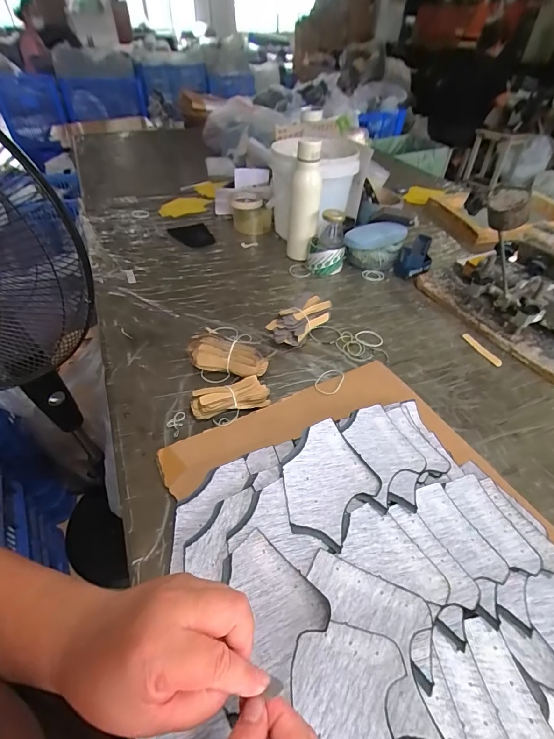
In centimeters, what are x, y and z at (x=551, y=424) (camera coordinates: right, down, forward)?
(39.0, 7.8, 50.3)

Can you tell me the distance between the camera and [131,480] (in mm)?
420

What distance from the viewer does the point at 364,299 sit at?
29.12 inches

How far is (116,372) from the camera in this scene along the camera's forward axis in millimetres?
546

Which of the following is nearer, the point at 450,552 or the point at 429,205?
the point at 450,552

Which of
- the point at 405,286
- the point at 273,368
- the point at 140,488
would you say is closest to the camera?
the point at 140,488

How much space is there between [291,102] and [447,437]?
194.6cm

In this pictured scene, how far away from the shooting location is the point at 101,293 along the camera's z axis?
2.290ft

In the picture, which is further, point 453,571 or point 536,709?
point 453,571

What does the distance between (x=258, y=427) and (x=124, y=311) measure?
1.182 ft

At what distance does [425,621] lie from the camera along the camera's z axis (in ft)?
0.939

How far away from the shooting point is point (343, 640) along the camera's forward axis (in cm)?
28.7

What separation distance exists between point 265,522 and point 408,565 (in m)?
0.141

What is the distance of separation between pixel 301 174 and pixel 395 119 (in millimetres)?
1768

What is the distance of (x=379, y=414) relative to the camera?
0.467m

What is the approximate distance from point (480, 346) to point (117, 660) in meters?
0.655

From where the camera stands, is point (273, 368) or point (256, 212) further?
point (256, 212)

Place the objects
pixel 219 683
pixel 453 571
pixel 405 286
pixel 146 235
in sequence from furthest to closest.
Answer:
pixel 146 235, pixel 405 286, pixel 453 571, pixel 219 683

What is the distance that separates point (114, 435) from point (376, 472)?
13.02 inches

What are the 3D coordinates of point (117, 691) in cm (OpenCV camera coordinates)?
(-8.7, 17.6, 19.3)

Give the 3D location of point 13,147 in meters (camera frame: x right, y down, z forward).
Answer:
(-0.242, -0.204, 0.326)

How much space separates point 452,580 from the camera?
0.316 m

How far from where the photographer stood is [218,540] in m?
0.356
